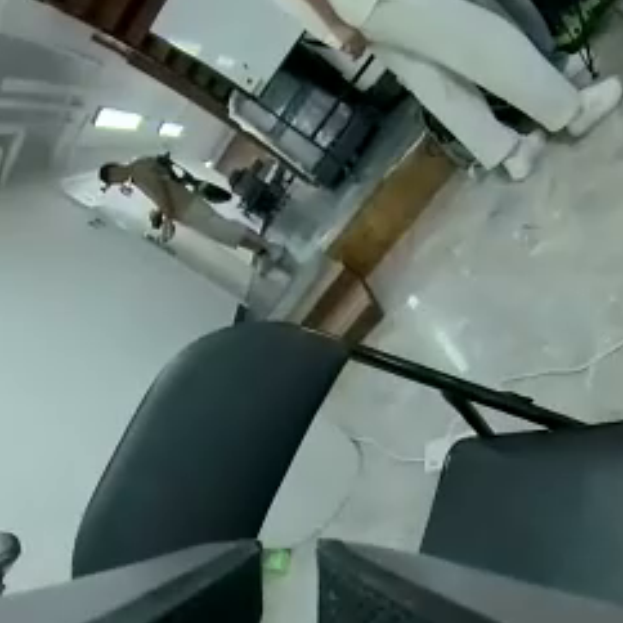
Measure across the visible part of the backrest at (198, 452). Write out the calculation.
Actual span: about 18.0 cm
Opposite edges: (134, 419), (273, 491)
Span in pixels = sqrt((273 - 134)^2 + (491 - 419)^2) = 157 px
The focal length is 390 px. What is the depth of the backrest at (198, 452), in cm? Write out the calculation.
Distance = focal length * actual span / span in pixels = 390 * 18.0 / 157 = 44.7 cm
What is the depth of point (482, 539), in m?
0.403
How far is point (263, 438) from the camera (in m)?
0.425
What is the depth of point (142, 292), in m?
2.721
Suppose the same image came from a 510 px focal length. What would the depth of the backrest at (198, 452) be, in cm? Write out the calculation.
Distance = focal length * actual span / span in pixels = 510 * 18.0 / 157 = 58.5 cm
